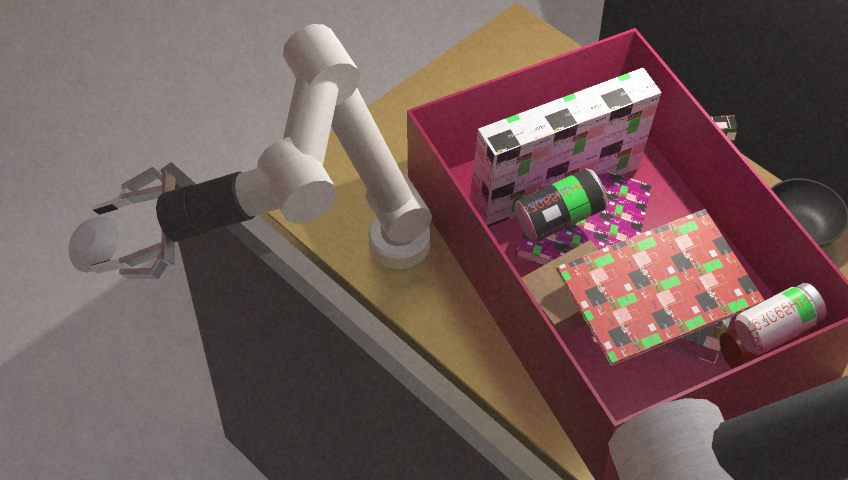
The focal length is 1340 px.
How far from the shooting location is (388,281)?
6.644 feet

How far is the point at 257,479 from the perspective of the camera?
2536 millimetres

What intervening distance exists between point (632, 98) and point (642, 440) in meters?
0.896

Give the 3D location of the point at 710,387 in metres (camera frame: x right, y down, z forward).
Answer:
(0.369, 0.190, 1.729)

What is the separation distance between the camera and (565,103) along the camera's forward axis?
6.485 ft

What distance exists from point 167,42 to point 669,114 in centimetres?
155.2

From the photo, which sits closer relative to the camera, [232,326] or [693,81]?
[232,326]

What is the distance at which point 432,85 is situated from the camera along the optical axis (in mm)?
2274

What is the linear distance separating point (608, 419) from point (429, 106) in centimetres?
58.2

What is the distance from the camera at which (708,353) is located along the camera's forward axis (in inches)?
75.63

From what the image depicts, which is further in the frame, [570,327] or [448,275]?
[448,275]

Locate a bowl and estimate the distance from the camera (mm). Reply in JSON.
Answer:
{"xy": [814, 208], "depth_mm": 2097}

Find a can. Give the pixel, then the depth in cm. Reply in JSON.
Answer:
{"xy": [561, 205], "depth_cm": 191.1}

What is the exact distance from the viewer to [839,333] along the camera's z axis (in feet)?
5.889

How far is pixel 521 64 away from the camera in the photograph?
230.4 cm

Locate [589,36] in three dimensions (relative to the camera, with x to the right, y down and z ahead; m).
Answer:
(0.402, -0.495, 3.261)

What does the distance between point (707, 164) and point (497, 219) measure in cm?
33.1

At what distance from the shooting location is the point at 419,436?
1803 mm

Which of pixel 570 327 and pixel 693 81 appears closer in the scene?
pixel 570 327
